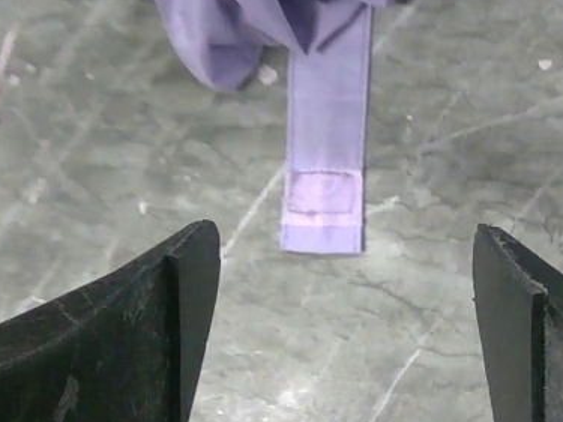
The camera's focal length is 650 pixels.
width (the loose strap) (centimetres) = 2.9
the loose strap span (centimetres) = 7.5
